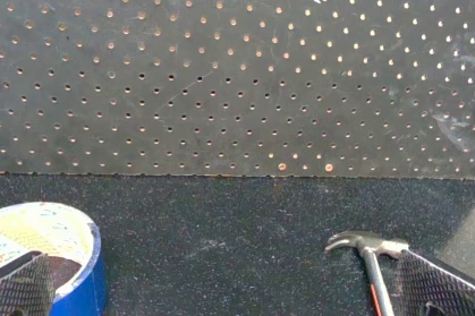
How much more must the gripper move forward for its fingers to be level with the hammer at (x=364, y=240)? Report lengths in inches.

6in.

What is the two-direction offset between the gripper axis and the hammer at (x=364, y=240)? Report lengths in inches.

Right by 4in, down by 6in.

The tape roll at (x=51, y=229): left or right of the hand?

Left.

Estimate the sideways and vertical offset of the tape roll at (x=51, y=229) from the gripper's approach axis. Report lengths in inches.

Left by 5in, down by 4in.

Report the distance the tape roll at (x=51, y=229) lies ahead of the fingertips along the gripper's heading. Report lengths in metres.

0.12m.

